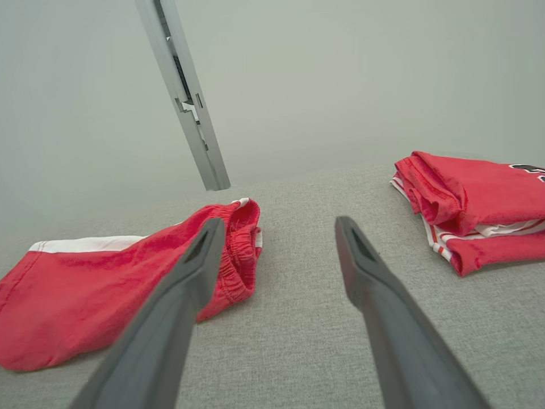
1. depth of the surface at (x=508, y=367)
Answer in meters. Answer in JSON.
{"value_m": 0.177}
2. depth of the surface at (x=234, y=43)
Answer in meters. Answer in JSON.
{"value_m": 0.636}
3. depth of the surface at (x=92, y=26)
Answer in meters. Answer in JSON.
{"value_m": 0.621}
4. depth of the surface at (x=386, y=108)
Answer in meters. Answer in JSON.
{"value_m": 0.706}
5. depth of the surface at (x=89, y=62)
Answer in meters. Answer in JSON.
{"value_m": 0.659}
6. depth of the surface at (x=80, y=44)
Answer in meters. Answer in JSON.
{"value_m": 0.641}
